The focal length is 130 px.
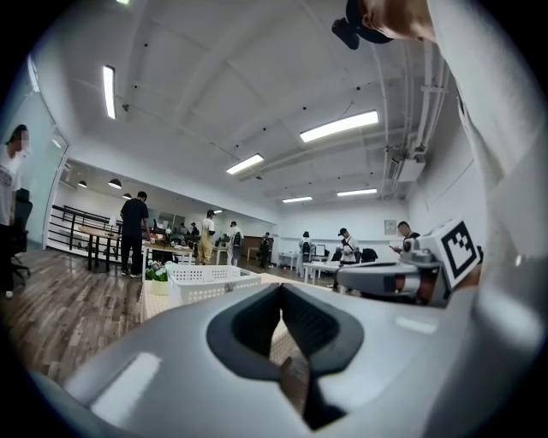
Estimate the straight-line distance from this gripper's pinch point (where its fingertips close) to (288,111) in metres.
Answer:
2.972

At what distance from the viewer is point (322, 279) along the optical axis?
3.878 meters

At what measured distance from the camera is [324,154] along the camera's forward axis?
113.95 inches

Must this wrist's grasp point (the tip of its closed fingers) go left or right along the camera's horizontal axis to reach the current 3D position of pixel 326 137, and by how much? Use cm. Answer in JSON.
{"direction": "right", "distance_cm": 112.5}

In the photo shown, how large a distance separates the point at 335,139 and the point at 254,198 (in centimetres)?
373.1

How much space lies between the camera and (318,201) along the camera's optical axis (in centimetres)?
529.8

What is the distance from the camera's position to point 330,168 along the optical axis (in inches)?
139.19

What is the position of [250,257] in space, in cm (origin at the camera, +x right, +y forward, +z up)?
(-133.8, 627.3, -200.0)

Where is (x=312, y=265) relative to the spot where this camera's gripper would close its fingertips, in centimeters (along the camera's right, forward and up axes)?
(71.1, 233.4, -89.4)

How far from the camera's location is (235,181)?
460.5cm

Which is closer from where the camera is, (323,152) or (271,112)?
(271,112)

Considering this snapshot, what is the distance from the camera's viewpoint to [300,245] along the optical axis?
4.783m

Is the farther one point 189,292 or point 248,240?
point 248,240

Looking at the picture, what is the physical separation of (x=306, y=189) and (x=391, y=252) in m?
3.925

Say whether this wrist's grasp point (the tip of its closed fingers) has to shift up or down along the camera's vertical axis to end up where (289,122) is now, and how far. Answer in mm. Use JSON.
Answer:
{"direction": "up", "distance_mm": 2104}

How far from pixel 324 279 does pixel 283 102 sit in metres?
4.857

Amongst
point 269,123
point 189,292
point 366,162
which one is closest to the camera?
point 189,292

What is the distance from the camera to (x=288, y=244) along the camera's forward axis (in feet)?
19.346

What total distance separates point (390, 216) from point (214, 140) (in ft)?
20.473

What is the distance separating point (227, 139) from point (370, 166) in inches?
157.61

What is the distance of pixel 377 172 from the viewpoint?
3.184 metres

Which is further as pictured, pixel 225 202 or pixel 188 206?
pixel 188 206

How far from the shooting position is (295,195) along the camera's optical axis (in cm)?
541.7

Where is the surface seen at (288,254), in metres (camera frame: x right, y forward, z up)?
(0.483, 5.457, -1.570)

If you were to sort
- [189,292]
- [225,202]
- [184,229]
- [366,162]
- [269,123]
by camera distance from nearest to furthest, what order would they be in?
[189,292] → [269,123] → [366,162] → [225,202] → [184,229]

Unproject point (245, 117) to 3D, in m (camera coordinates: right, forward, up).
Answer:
(-0.685, 2.330, 2.187)

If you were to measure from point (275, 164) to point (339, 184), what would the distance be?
2342 millimetres
